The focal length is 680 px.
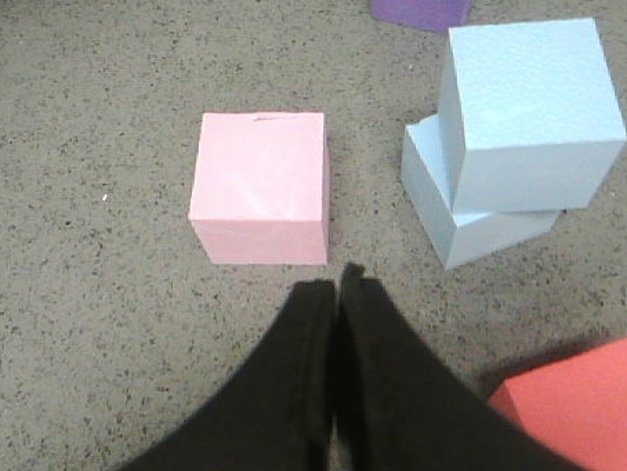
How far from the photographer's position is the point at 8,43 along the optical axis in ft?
1.456

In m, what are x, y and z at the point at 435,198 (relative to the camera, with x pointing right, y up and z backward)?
(0.059, 0.018, -0.323)

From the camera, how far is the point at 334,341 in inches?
4.40

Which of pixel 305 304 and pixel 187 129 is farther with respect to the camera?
pixel 187 129

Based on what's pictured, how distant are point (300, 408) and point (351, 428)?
0.017m

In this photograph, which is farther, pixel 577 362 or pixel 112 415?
pixel 112 415

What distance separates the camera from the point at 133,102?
0.418 meters

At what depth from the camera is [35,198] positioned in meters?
0.396

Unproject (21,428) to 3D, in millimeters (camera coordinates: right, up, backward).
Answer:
(-141, -92, -345)

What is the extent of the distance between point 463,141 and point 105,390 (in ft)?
0.707

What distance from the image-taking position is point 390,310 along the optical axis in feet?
0.351

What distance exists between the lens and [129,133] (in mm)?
410

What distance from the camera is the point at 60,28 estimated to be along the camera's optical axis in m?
0.446

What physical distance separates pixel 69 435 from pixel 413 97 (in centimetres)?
26.0

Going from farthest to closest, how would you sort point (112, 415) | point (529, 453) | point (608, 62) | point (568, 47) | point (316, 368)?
point (608, 62), point (112, 415), point (568, 47), point (316, 368), point (529, 453)

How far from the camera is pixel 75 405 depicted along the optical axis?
0.348m

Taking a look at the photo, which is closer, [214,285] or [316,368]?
[316,368]

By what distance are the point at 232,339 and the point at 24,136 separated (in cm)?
18.5

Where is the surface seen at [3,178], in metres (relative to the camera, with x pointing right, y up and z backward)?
(-0.181, 0.034, -0.403)

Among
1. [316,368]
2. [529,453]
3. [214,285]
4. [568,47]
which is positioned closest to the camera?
[529,453]

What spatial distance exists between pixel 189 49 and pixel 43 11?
109 millimetres

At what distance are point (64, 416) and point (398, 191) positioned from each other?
20.5 cm

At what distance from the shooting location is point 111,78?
16.82 inches
